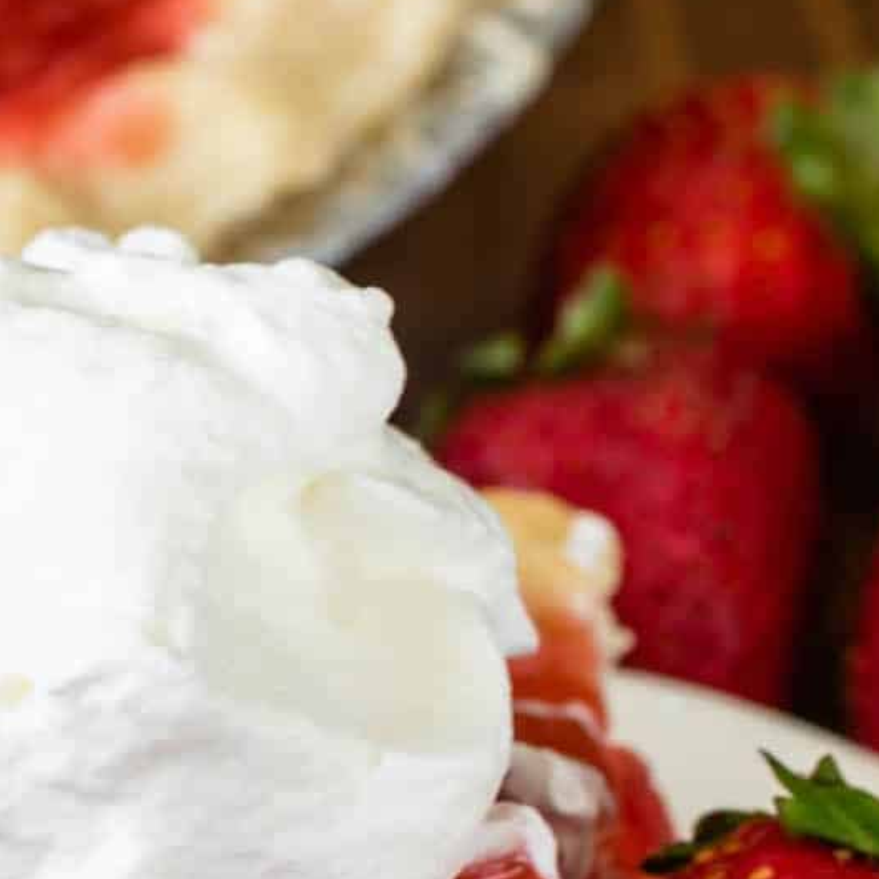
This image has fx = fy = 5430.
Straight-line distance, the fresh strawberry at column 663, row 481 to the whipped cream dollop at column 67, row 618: 145mm.
